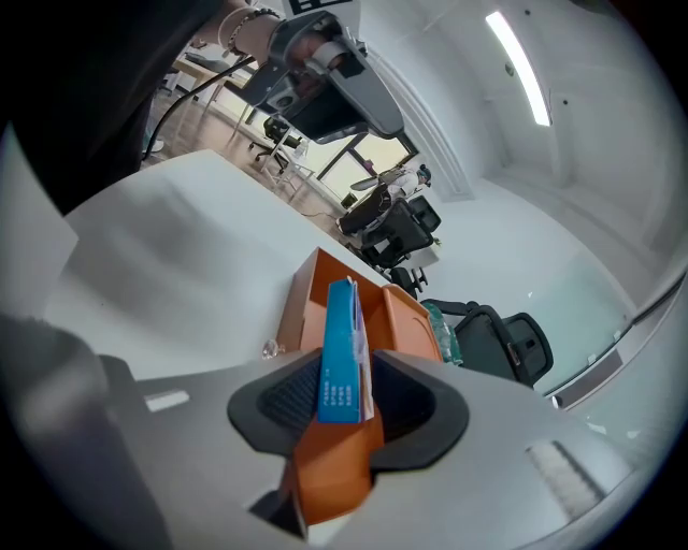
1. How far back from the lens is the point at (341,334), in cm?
10cm.
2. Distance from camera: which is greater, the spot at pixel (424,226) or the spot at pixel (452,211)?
The spot at pixel (452,211).
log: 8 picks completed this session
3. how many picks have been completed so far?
8 picks have been completed this session.
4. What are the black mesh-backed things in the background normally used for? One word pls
Sitting
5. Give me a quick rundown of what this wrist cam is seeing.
A gripper is holding a slim blue box with small white printing on it, with an orange open container just behind. Around it is a white tabletop, and another dark gripper-like device is near a person's wrist at the top. The background is a bright office with black chairs, desks and someone seated.
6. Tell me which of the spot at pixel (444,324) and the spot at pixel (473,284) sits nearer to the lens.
The spot at pixel (444,324).
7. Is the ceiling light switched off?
No, it's lit.
